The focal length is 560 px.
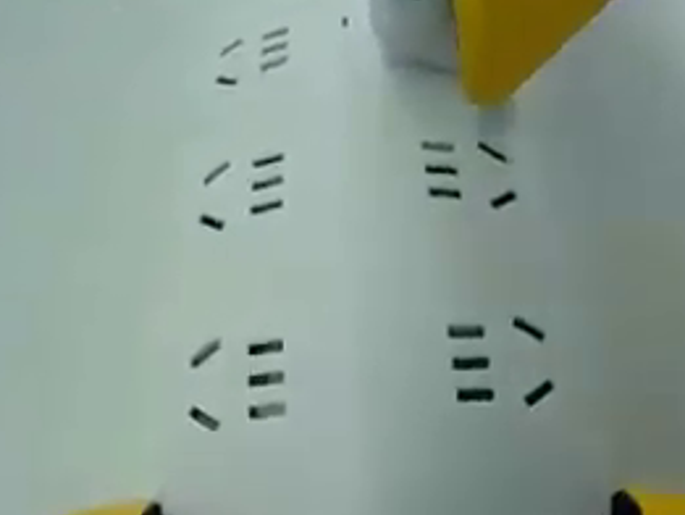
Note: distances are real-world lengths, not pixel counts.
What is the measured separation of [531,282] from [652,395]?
53mm

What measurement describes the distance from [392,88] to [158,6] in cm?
13.1

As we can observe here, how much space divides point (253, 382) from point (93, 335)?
0.07 metres

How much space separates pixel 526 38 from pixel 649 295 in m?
0.08

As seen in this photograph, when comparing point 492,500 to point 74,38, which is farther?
point 74,38

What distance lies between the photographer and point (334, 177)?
0.406 feet

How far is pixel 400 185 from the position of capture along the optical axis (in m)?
0.12

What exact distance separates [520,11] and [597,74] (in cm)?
10.2

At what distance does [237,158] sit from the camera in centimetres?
13.1

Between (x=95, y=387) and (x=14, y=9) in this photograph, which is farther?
(x=14, y=9)

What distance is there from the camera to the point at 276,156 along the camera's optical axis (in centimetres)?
12.9

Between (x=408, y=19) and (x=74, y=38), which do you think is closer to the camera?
(x=408, y=19)

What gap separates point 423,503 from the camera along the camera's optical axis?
0.09m

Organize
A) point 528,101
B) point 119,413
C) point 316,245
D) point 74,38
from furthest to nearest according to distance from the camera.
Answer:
point 74,38 > point 528,101 > point 119,413 > point 316,245

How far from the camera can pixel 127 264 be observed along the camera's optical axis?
0.15 metres

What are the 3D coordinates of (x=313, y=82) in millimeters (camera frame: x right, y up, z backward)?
(-8, 45, -138)

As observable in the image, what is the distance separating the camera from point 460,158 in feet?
0.40

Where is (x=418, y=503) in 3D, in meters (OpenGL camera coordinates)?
(0.013, -0.042, -0.089)

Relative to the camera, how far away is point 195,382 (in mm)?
105

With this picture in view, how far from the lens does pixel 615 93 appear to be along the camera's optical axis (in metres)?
0.17

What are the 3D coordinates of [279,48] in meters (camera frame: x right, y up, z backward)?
(-0.018, 0.058, -0.146)

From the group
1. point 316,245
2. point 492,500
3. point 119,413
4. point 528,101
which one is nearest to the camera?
point 492,500

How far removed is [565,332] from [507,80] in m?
0.05
